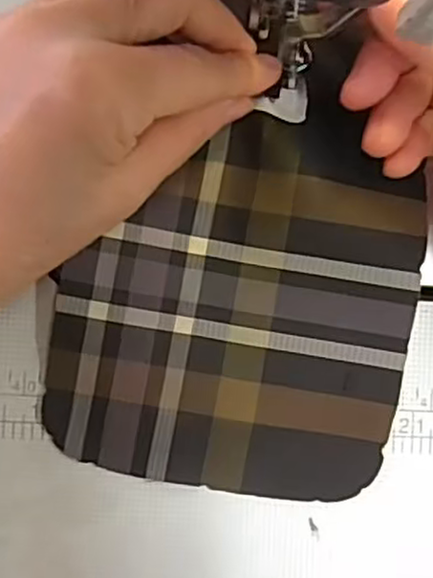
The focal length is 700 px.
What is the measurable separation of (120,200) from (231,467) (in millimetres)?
97

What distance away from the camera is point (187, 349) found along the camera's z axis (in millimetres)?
236

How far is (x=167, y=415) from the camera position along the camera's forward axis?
234 millimetres

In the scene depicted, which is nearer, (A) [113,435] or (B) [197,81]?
(B) [197,81]

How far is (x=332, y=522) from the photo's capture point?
0.236 m

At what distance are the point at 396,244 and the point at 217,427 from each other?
0.281 feet

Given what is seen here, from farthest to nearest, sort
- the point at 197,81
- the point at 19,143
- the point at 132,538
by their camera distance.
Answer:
the point at 132,538
the point at 197,81
the point at 19,143

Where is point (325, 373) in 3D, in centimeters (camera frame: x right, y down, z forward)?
(3.7, 2.9, 23.8)

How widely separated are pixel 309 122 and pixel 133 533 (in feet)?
0.495

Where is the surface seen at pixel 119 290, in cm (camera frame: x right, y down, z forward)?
(-3.2, 0.1, 23.3)

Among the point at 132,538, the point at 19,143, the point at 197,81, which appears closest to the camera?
the point at 19,143

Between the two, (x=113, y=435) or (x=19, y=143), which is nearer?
(x=19, y=143)

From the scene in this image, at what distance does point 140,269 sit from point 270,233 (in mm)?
45

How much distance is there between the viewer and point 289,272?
23.9 cm

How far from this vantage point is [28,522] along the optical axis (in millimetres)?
230

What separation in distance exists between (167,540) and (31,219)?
0.378 feet

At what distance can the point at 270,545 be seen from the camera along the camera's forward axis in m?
0.234

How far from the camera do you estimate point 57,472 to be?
0.756ft

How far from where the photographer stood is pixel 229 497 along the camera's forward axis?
0.234 m

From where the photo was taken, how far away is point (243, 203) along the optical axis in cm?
24.0

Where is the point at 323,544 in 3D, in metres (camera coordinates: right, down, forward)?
(0.037, 0.088, 0.235)

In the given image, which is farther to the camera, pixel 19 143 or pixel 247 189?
pixel 247 189

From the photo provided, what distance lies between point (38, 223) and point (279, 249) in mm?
83
